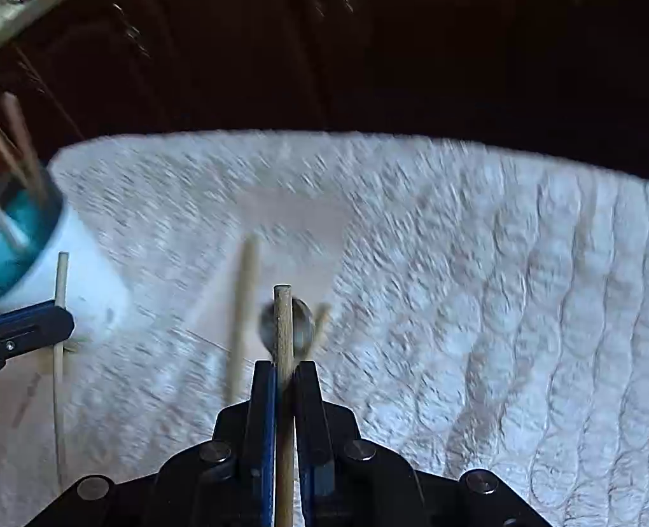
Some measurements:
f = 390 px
Question: depth from camera for the point at (x=412, y=485)
A rough figure will do.
Answer: 0.07 metres

Question: Looking at this photo, what's the depth of the point at (x=128, y=69)? A rough figure will do.
Answer: 0.73 metres

Question: Order the point at (x=219, y=302) and the point at (x=72, y=197) by distance to the camera: which is closest?
Answer: the point at (x=219, y=302)

